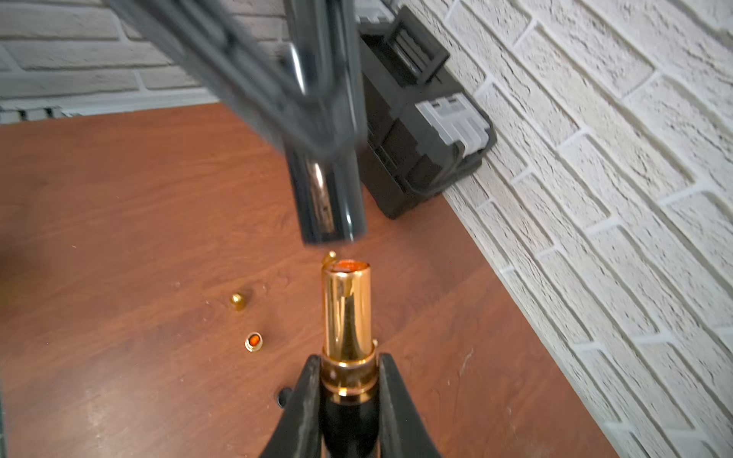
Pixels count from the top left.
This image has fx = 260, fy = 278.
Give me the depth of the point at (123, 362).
30.0 cm.

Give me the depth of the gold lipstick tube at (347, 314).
7.4 cm.

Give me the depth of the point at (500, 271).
56.9 cm.

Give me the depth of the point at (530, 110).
44.3 cm.

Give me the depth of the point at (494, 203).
54.1 cm.

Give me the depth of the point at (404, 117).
39.4 cm.

